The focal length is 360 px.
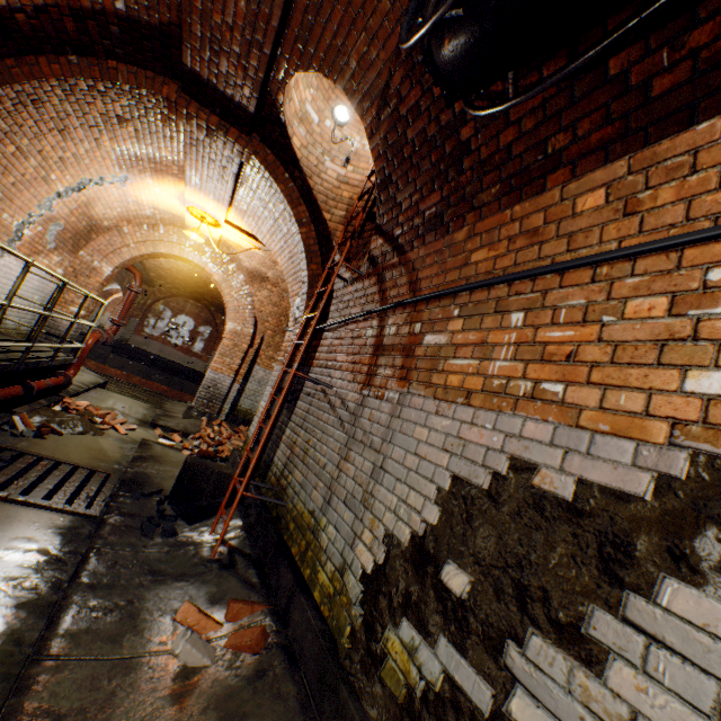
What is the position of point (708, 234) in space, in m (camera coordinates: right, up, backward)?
(1.19, 0.43, -1.23)

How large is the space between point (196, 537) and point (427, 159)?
161 inches

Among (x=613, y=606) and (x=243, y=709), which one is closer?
(x=613, y=606)

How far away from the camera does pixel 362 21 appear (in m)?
2.67

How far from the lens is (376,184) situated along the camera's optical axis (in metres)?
3.44

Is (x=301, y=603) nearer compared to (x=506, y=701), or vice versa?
(x=506, y=701)

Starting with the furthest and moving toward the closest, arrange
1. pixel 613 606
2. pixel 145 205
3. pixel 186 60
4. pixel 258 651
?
pixel 145 205 > pixel 186 60 > pixel 258 651 > pixel 613 606

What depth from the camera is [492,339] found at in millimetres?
2029

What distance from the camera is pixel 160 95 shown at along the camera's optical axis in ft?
13.9

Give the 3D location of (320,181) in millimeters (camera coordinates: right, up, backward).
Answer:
(-517, 2308, -4660)

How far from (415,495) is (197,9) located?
4363mm

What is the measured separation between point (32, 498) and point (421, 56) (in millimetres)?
4952

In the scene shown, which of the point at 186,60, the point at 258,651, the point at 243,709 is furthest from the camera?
the point at 186,60

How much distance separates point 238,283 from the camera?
10180mm

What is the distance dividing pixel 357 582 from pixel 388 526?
1.29ft

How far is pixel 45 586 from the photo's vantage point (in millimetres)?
2648

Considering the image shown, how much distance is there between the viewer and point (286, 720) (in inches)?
72.4

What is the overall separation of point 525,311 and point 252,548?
3181 mm

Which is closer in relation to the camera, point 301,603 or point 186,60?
point 301,603

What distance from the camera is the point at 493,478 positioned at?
1686 millimetres

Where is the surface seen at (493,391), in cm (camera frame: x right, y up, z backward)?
(70, -16, -189)

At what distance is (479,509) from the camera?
1.69m

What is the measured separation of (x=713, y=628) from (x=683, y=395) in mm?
647
